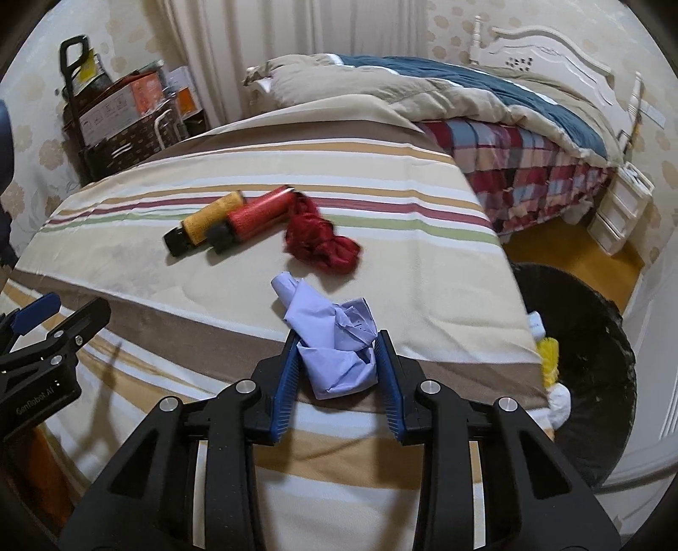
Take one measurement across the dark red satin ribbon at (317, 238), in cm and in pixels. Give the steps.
Real size ≈ 3.1 cm
Edges: (297, 259), (332, 223)
Size in pixels = sqrt((332 - 297)^2 + (259 - 223)^2) = 50 px
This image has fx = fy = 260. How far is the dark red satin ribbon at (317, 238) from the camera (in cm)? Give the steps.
Depth = focal length * real size / size in pixels = 260 * 3.1 / 50 = 16.1 cm
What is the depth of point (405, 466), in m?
0.087
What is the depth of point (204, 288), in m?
0.156
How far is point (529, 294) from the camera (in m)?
0.251
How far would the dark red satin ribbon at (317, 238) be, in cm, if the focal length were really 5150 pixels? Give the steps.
Depth = focal length * real size / size in pixels = 5150 * 3.1 / 50 = 319.3 cm
